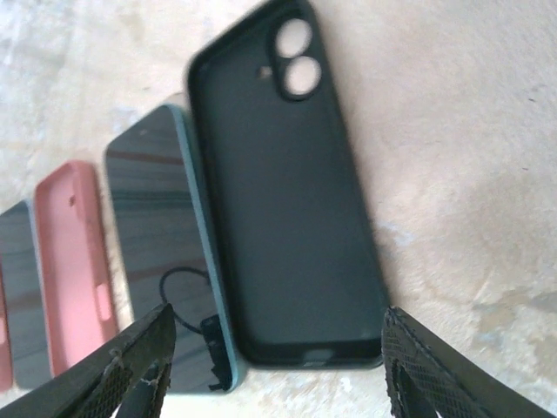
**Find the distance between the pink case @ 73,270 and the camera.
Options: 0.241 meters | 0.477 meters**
0.241 meters

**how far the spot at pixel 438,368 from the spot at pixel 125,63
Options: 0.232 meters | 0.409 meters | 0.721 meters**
0.232 meters

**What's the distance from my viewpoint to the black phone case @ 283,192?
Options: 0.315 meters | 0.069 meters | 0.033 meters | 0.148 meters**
0.148 meters

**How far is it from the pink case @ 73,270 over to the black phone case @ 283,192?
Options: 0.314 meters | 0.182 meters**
0.182 meters

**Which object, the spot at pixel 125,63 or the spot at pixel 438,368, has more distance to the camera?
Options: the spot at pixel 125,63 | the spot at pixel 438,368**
the spot at pixel 125,63

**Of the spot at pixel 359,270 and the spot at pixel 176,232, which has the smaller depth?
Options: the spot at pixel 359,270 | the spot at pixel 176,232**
the spot at pixel 359,270

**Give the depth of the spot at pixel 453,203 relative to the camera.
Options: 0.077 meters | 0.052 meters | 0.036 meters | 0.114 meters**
0.114 meters

